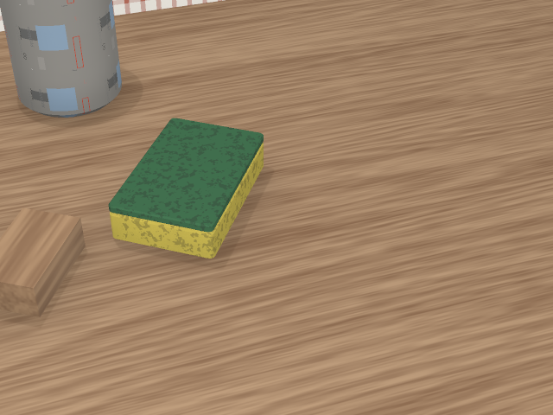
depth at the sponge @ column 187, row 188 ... 59.0 centimetres
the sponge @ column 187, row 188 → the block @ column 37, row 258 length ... 11.0 centimetres
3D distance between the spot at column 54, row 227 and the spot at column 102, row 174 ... 9.5 centimetres
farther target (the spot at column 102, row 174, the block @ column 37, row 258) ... The spot at column 102, row 174
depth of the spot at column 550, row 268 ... 57.4 centimetres
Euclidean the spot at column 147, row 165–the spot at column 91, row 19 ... 13.6 centimetres
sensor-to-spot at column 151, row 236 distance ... 58.0 centimetres
